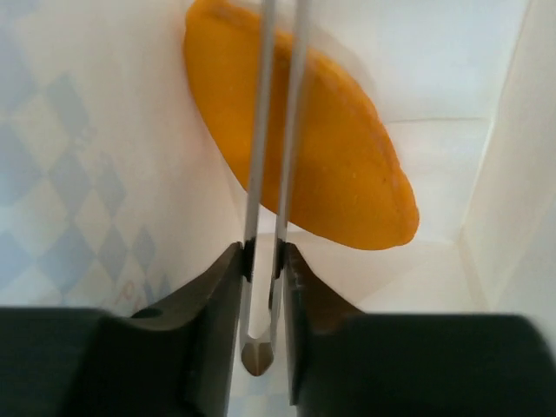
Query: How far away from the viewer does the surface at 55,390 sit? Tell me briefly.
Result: The camera is separated from the surface at 55,390 by 1.4 in.
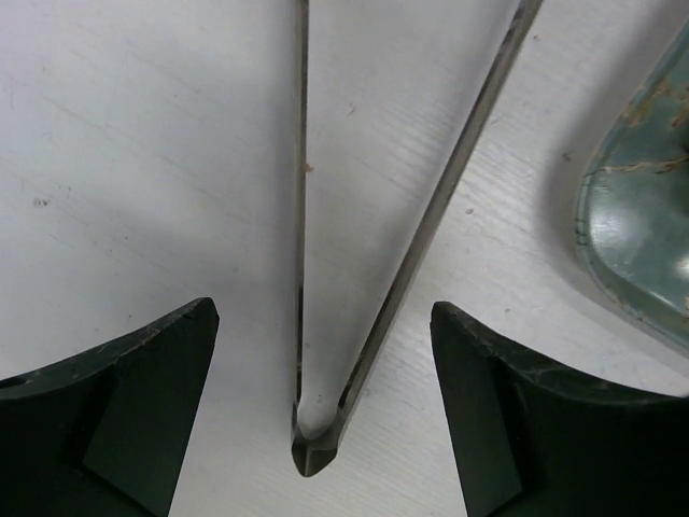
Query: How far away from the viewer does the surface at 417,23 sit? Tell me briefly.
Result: The camera is separated from the surface at 417,23 by 6.4 in.
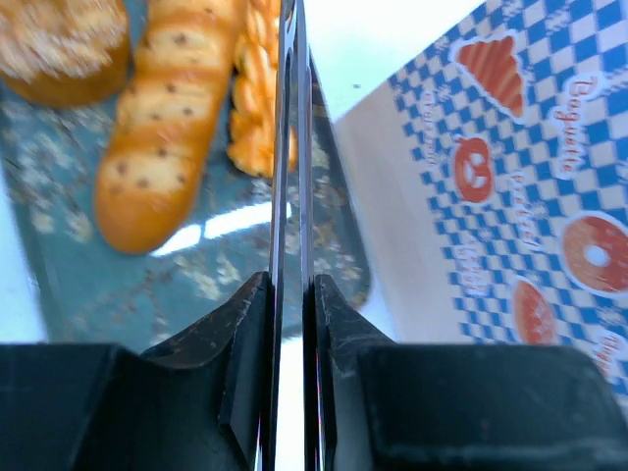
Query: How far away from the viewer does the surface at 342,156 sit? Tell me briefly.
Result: The camera is separated from the surface at 342,156 by 17.1 in.
